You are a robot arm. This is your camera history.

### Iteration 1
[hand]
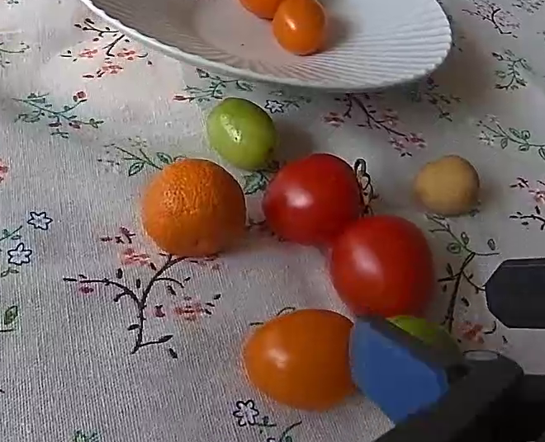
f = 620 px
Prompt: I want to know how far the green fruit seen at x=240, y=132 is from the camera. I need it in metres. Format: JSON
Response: {"value_m": 0.241}

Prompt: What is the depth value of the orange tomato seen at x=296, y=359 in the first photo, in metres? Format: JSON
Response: {"value_m": 0.173}


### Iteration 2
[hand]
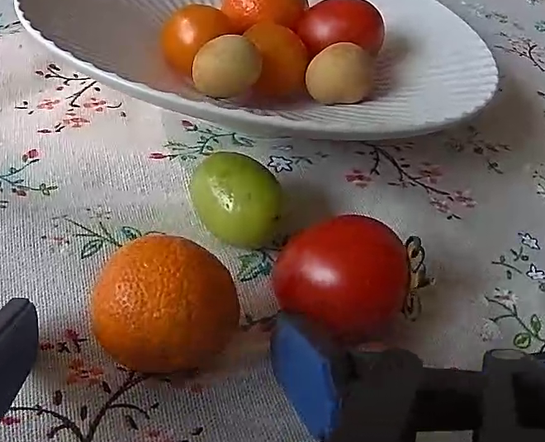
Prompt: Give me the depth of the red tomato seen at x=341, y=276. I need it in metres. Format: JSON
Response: {"value_m": 0.151}

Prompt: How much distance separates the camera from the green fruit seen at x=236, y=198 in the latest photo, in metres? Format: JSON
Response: {"value_m": 0.178}

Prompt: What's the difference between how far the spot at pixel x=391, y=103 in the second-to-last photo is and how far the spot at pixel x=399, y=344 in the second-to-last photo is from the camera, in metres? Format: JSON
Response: {"value_m": 0.186}

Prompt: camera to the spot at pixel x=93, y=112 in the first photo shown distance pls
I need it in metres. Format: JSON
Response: {"value_m": 0.258}

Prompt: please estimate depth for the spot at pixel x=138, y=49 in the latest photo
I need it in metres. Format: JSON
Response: {"value_m": 0.244}

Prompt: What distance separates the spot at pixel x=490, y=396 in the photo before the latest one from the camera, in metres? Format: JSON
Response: {"value_m": 0.085}

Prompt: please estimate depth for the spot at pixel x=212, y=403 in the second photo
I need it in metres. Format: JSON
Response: {"value_m": 0.145}

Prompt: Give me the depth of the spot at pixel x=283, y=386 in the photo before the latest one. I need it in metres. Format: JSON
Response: {"value_m": 0.174}

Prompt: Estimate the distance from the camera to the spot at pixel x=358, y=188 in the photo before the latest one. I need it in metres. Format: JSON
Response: {"value_m": 0.221}

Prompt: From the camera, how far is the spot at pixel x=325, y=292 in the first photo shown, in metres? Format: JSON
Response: {"value_m": 0.219}

